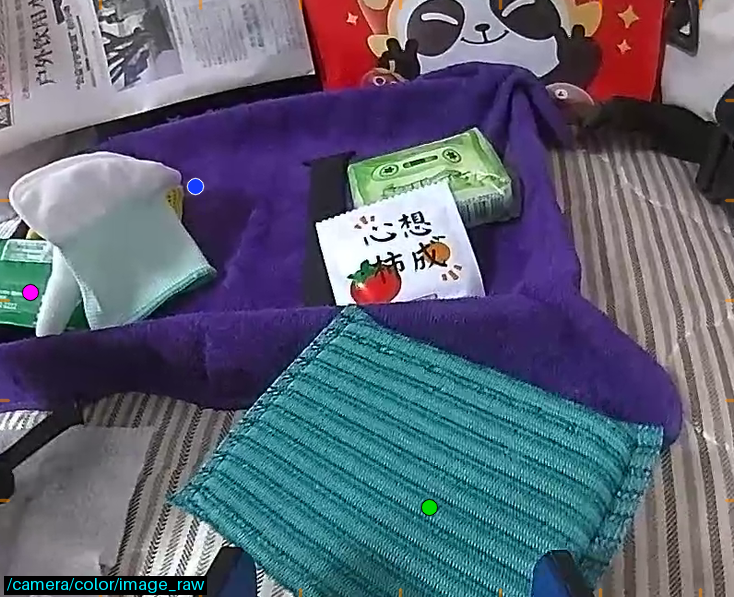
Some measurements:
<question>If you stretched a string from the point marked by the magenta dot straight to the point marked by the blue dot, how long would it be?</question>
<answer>about 0.130m</answer>
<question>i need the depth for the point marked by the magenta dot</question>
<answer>about 0.285m</answer>
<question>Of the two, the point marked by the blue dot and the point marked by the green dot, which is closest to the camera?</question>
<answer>the point marked by the green dot</answer>
